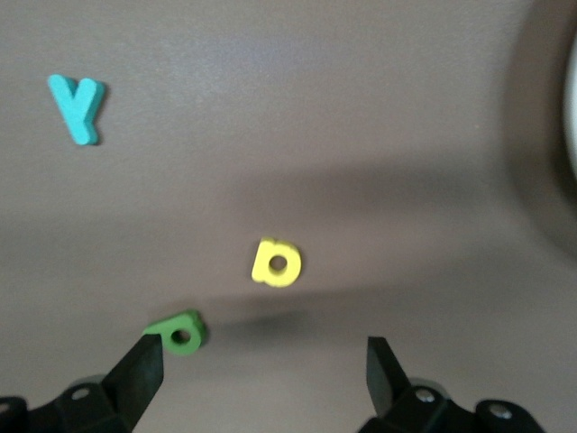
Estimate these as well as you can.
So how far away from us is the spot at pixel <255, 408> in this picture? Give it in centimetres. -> 21.9 cm
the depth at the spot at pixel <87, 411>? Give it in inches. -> 3.9 in
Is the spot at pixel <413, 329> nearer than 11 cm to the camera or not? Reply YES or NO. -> NO
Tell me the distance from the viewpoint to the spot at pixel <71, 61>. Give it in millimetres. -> 175 mm
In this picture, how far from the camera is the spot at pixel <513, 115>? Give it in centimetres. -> 17.1 cm
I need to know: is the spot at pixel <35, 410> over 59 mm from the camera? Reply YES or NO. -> YES
